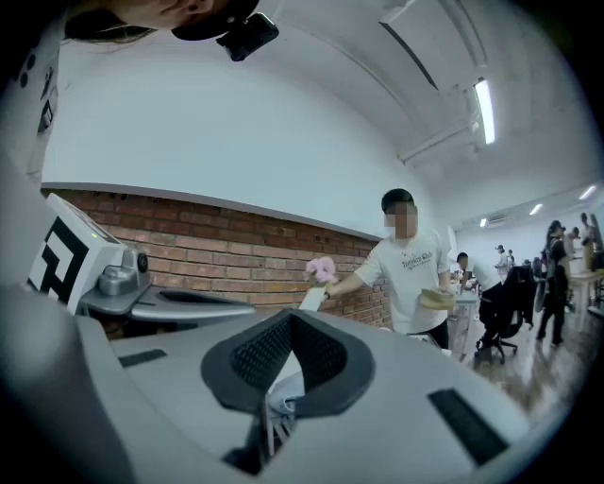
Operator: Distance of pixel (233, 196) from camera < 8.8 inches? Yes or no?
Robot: No
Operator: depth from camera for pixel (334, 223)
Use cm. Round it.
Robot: The depth is 77 centimeters.
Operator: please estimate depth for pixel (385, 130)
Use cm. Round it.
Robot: 163 centimeters, roughly.
